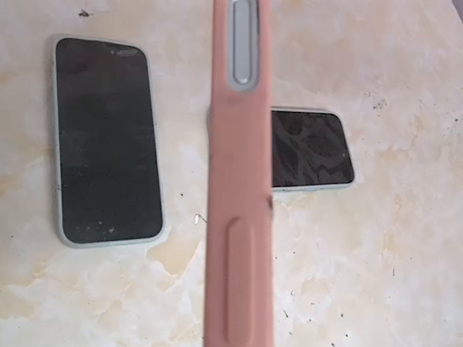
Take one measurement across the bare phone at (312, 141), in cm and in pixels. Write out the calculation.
Physical size ~ 7.6 cm
Edges: (312, 110), (314, 190)
Apparent size = sqrt((314 - 312)**2 + (190 - 110)**2) = 80 px
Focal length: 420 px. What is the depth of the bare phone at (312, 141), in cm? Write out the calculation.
Depth = focal length * physical size / apparent size = 420 * 7.6 / 80 = 39.9 cm
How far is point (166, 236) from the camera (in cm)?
31.2
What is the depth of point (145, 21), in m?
0.363
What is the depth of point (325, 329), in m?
0.352
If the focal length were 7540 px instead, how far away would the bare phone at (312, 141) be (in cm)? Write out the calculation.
Depth = focal length * physical size / apparent size = 7540 * 7.6 / 80 = 716.3 cm
